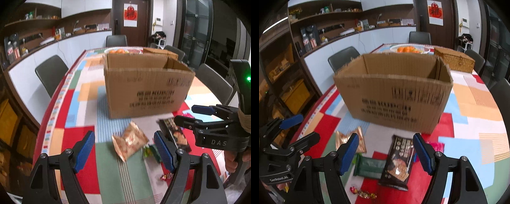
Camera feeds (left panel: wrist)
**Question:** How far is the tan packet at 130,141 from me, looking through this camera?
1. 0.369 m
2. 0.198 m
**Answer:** 2

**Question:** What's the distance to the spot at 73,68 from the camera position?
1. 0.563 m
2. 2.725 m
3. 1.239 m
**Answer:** 1

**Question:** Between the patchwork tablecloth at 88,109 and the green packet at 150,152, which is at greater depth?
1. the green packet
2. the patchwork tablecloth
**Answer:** 2

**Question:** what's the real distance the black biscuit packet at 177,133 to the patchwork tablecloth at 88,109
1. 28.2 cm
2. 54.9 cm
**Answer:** 1

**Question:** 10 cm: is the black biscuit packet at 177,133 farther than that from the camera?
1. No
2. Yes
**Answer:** 2

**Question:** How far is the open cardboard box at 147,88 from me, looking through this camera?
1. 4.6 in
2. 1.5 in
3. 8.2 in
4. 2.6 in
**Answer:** 3

